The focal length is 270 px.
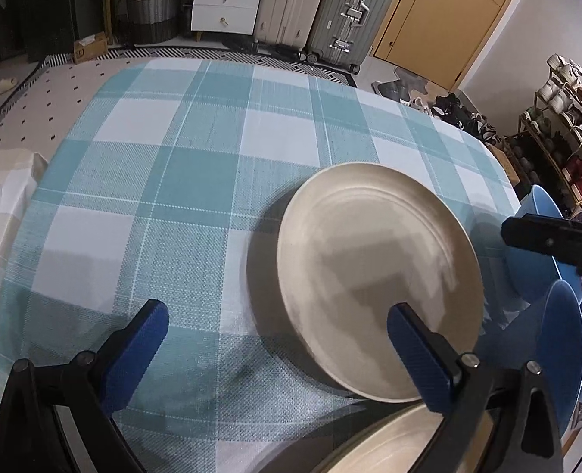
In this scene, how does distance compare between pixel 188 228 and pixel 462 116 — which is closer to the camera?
pixel 188 228

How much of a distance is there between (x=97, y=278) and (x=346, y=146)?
1.001 feet

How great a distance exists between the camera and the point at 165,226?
8.01 inches

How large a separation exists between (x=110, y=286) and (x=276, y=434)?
168 millimetres

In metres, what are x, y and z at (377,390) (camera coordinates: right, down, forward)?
(0.068, 0.119, 0.170)

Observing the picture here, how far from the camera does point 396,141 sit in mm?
354

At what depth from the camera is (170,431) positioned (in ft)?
0.435

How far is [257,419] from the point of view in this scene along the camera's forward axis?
0.155 m

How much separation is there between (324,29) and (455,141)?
4.560 feet

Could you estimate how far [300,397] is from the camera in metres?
0.171

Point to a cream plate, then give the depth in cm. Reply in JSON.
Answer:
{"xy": [374, 274], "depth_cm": 23.3}

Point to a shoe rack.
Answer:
(572, 137)

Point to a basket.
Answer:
[150,7]

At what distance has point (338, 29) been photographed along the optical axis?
1.256 meters

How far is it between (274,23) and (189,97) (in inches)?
57.47

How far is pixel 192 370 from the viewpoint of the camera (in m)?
0.160

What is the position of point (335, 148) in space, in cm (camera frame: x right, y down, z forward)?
(5.5, -10.6, 30.5)

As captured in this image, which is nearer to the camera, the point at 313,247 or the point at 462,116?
the point at 313,247

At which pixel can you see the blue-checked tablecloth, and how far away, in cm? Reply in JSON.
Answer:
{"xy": [180, 180], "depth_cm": 22.7}

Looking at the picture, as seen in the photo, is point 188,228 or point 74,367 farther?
point 188,228

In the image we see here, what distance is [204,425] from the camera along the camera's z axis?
14.3 cm
